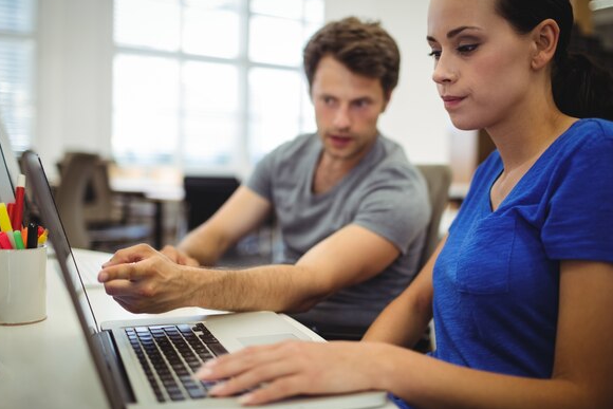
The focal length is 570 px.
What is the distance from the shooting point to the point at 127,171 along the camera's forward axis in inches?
252

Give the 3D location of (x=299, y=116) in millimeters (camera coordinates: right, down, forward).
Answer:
(-91, -1153, 7521)

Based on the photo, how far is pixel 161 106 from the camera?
6.70 m

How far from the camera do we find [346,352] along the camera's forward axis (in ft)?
2.12

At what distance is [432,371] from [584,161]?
334mm

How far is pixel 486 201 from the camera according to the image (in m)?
0.96

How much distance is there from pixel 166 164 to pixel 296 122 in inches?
70.9

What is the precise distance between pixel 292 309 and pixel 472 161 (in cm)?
363

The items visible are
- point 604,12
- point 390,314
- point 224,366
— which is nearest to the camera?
point 224,366

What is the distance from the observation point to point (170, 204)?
666 centimetres

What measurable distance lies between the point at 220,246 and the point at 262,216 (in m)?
0.16

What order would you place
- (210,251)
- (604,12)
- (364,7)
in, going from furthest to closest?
(604,12) → (364,7) → (210,251)

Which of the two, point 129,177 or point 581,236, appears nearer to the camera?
point 581,236

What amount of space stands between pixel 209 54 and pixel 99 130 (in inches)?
63.4

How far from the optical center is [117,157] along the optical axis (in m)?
6.57

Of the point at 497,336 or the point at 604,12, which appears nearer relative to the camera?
the point at 497,336

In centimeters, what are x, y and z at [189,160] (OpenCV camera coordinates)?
(-142, -54, 694)

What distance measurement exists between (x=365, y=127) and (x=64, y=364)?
3.28 ft

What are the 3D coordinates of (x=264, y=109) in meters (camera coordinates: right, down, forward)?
(-0.54, -1.22, 7.34)

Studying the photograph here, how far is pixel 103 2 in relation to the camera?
6260mm

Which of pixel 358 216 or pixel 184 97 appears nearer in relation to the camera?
pixel 358 216

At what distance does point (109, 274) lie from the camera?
31.4 inches

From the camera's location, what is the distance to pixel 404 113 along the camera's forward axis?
3681 mm
